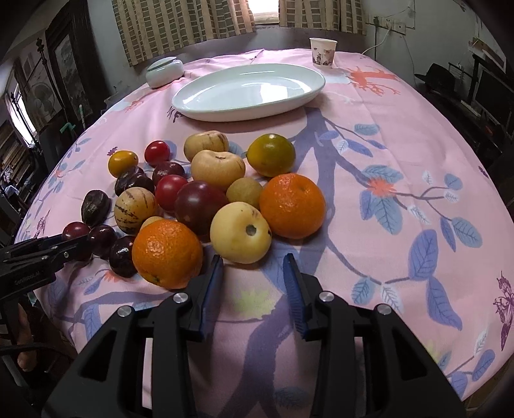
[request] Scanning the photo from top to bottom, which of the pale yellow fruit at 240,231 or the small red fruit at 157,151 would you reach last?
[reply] The pale yellow fruit.
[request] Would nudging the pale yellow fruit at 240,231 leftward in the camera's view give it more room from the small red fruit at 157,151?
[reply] No.
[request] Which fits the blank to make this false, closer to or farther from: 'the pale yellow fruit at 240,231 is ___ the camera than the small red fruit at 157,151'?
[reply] Farther from.
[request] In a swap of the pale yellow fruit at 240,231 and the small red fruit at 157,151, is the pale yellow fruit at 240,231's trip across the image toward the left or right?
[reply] Left.
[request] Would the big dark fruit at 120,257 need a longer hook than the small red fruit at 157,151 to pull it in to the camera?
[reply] No.
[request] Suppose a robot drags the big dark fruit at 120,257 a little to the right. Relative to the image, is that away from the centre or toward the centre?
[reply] Toward the centre.
